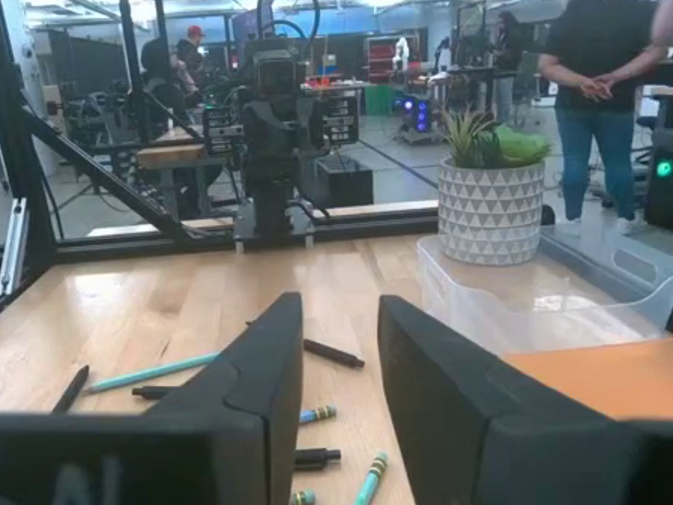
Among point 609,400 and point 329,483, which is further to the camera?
point 609,400

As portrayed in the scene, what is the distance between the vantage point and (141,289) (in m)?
0.616

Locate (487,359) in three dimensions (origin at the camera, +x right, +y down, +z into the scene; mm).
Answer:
(23, 17, 78)

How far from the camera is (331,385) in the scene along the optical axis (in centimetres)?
40.8

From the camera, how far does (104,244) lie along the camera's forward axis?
736mm

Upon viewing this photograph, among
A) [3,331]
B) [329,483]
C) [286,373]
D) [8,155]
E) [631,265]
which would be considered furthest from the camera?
[8,155]

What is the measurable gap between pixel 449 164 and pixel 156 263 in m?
0.439

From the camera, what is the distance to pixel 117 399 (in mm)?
398

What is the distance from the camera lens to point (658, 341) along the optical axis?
1.164ft

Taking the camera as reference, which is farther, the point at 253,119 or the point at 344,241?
the point at 344,241

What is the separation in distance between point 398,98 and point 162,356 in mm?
4309

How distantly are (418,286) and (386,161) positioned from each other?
346.0 cm

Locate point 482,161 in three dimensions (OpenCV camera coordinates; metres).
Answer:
(0.181, -0.114, 0.623)

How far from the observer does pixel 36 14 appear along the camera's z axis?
10.573 ft

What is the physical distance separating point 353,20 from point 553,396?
15.452 feet

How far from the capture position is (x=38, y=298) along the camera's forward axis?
60.1cm

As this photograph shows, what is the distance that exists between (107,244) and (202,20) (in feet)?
10.016

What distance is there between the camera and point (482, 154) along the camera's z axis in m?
0.622

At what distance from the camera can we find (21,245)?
636 millimetres

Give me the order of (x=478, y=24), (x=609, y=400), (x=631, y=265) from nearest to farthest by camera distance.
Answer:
(x=609, y=400)
(x=631, y=265)
(x=478, y=24)

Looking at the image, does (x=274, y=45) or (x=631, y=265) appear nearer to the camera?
(x=631, y=265)

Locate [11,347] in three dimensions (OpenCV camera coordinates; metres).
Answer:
(-0.348, 0.102, 0.487)

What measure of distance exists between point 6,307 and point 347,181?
7.680 feet
